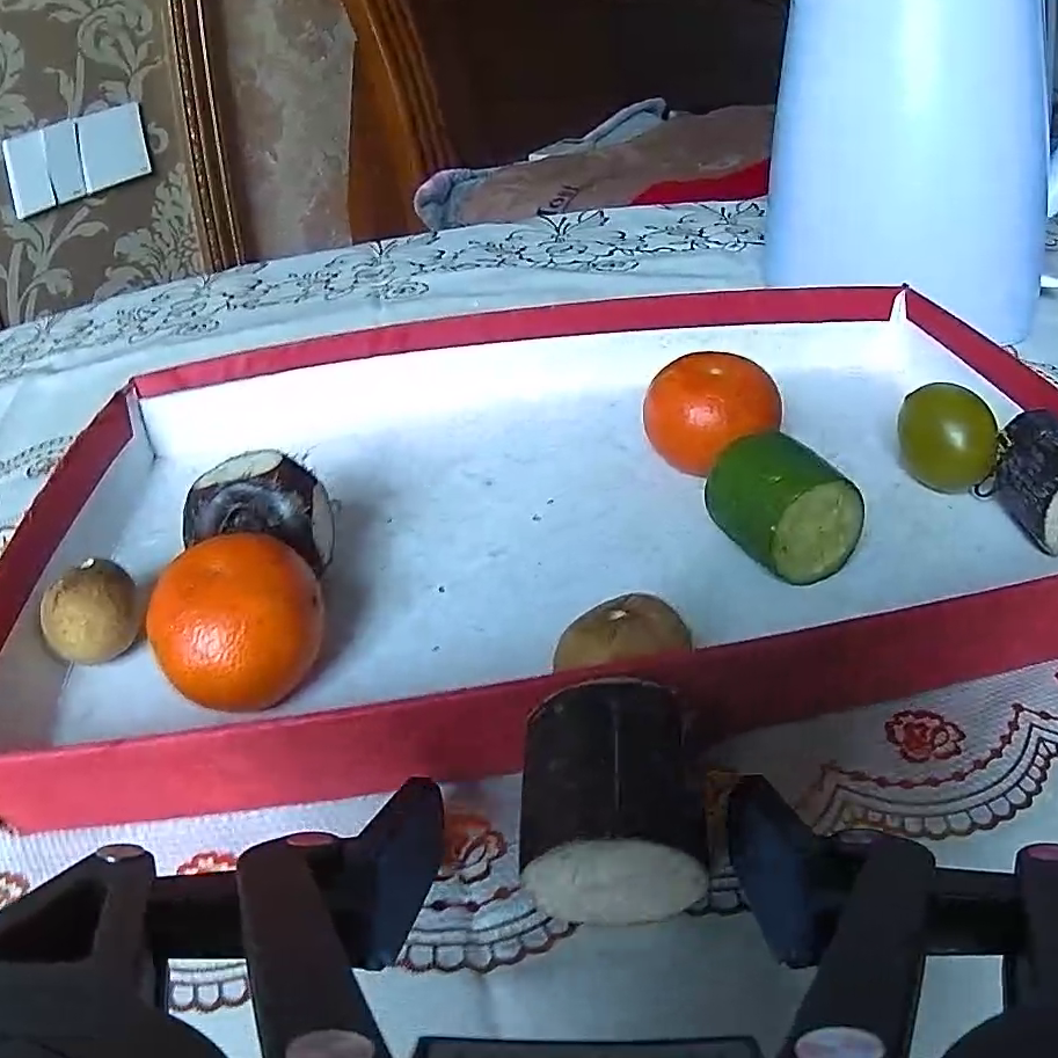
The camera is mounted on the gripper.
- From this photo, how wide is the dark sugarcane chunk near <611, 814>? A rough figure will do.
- 0.03 m
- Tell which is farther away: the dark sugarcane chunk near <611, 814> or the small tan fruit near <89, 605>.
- The small tan fruit
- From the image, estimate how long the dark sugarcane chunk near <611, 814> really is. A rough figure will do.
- 0.04 m
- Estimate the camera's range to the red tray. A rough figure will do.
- 0.16 m
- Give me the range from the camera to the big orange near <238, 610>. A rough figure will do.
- 0.18 m
